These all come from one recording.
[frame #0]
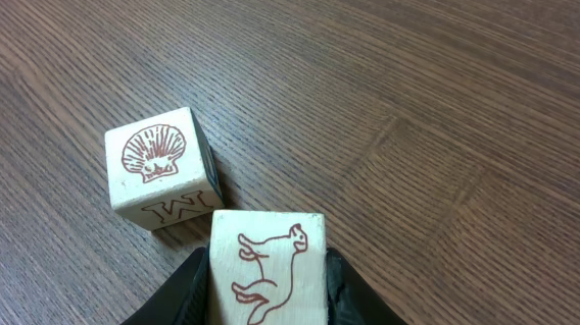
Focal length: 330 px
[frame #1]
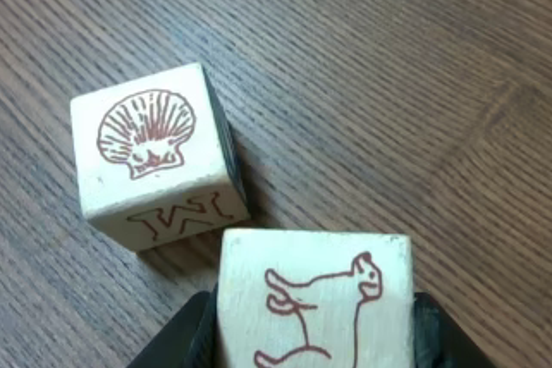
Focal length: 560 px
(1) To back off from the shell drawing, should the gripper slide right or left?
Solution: right
